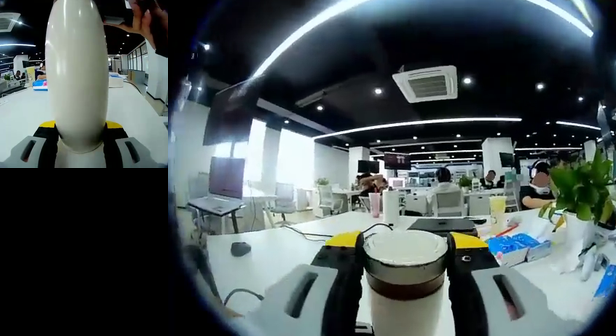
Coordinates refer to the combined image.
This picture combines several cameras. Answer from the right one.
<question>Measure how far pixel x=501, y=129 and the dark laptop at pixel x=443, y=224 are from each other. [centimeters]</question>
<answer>510.6 cm</answer>
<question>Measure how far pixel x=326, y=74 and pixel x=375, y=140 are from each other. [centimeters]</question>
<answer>401.8 cm</answer>
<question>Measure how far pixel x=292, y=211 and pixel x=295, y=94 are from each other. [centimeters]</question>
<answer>257.1 cm</answer>
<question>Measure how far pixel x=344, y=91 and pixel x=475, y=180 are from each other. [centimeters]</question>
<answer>326.5 cm</answer>
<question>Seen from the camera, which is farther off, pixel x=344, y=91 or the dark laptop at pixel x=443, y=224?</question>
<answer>pixel x=344, y=91</answer>
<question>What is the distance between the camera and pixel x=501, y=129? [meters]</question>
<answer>4.129 m</answer>
